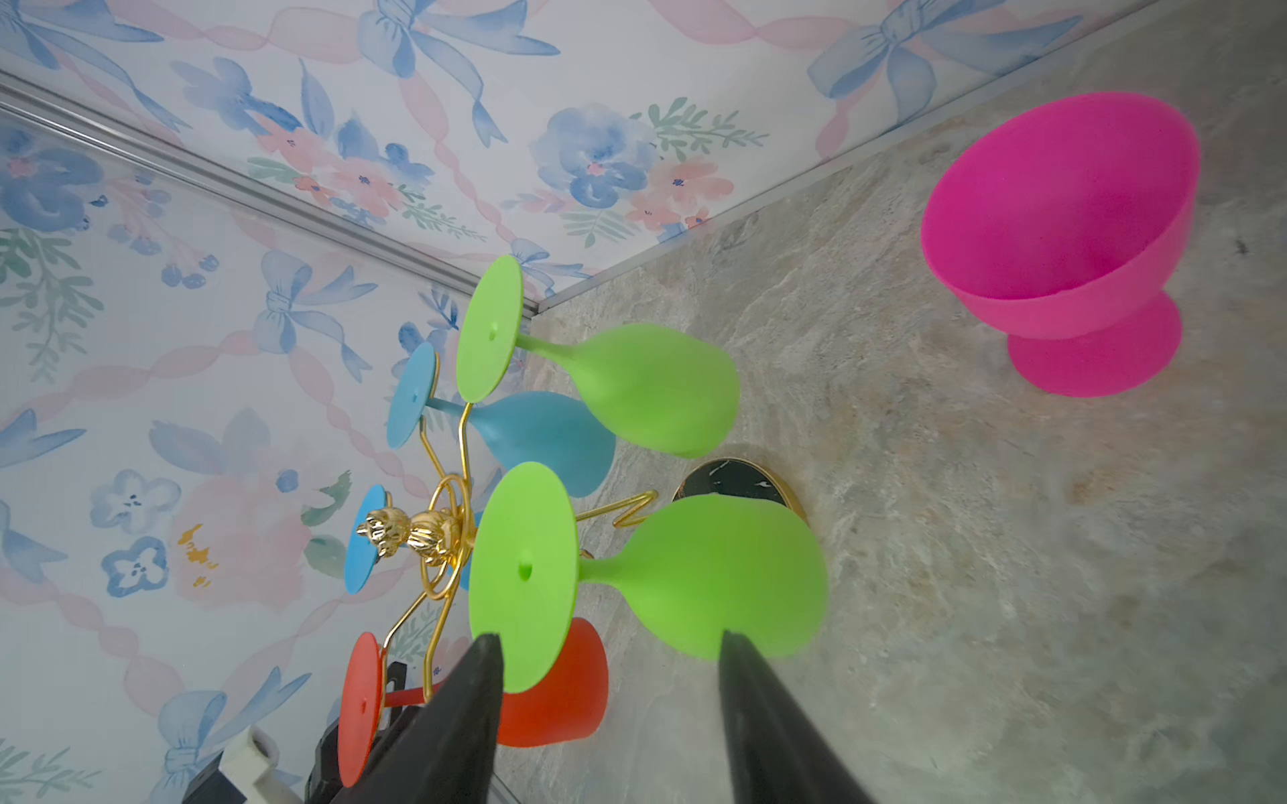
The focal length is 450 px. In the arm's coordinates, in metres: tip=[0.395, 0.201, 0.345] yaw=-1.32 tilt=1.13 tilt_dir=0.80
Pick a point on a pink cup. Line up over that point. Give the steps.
Pink cup: at (1056, 224)
Where the gripper would land: (976, 623)
Gap right in the picture ≈ 0.103 m
Gap up in the picture ≈ 0.173 m
Picture right, in the arm's axes = (cos(yaw), sin(yaw)) = (cos(-1.32), sin(-1.32)) = (0.248, -0.969)
Picture up, in the arm's axes = (-sin(yaw), cos(yaw)) = (0.969, 0.248)
Move = gap right * picture right + gap up * picture up = 0.103 * (0.248, -0.969) + 0.173 * (0.969, 0.248) = (0.193, -0.057) m
Target = tip + move = (0.395, 0.201) + (0.193, -0.057) = (0.588, 0.144) m
Length of the move = sqrt(0.193^2 + (-0.057)^2) = 0.201 m
Lined up to begin with (within 0.02 m)? 0.201 >= 0.02, so no
